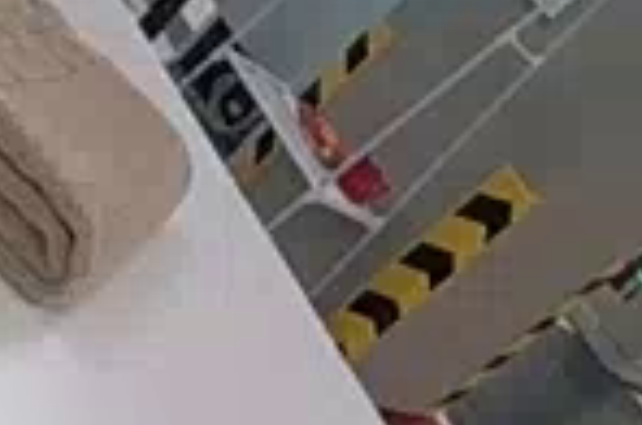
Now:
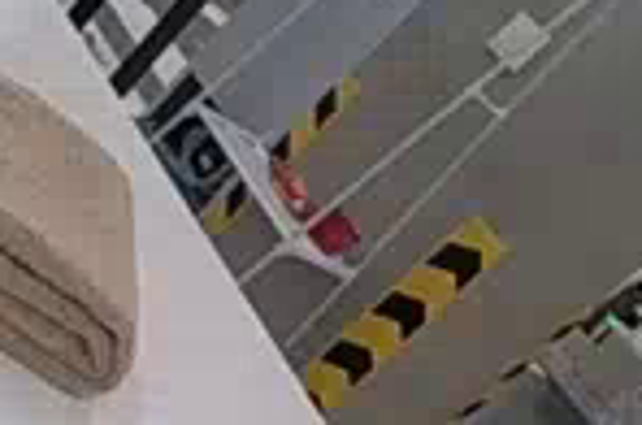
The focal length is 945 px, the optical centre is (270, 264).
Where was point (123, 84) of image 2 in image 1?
[152, 27]
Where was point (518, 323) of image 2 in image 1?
[547, 276]
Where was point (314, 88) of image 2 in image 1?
[345, 34]
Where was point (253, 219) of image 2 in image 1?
[282, 166]
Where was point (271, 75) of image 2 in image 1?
[301, 21]
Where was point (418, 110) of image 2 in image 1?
[451, 57]
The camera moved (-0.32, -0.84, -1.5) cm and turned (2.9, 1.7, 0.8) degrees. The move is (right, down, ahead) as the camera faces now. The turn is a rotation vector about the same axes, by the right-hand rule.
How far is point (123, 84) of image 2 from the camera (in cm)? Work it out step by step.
Same point in image 1: (152, 27)
Lens distortion: small
Corrected for the turn = (152, 27) rotated by (-2.9, -1.7, -0.8) degrees = (122, 78)
Parallax in y = 78 - 84 = -6 px, too small to triangulate
Depth by eye ≈ 250.8 cm
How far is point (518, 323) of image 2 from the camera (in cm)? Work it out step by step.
Same point in image 1: (547, 276)
Lens distortion: small
Corrected for the turn = (547, 276) rotated by (-2.9, -1.7, -0.8) degrees = (518, 320)
Parallax in y = 320 - 323 = -3 px, too small to triangulate
Depth by eye ≈ 274.3 cm
